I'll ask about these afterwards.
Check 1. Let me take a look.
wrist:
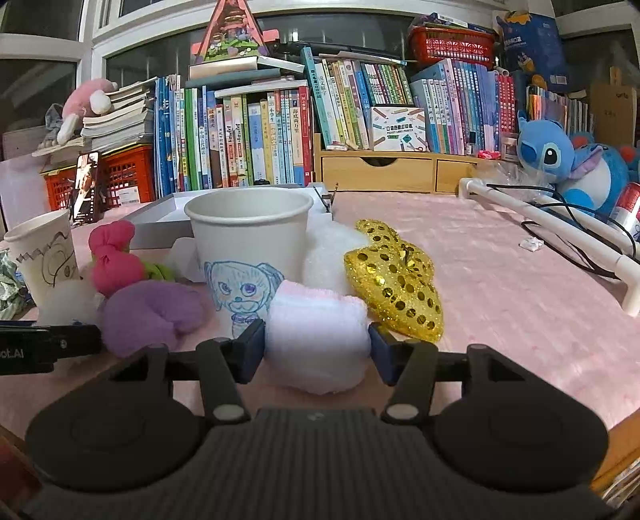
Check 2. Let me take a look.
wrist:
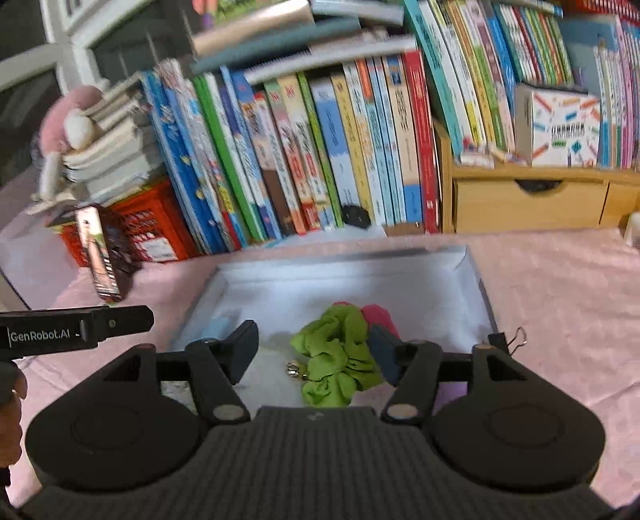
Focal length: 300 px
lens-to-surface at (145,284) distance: 416 millimeters
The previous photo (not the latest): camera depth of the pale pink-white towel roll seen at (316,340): 120 millimeters
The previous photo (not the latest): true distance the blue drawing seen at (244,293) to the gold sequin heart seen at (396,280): 85 millimeters
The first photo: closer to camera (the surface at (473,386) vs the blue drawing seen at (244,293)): the surface at (473,386)
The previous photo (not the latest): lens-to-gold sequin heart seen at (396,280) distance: 165 millimeters
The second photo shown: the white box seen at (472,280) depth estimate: 257 millimeters
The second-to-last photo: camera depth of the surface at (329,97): 582 millimeters
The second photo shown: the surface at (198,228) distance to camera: 426 millimeters
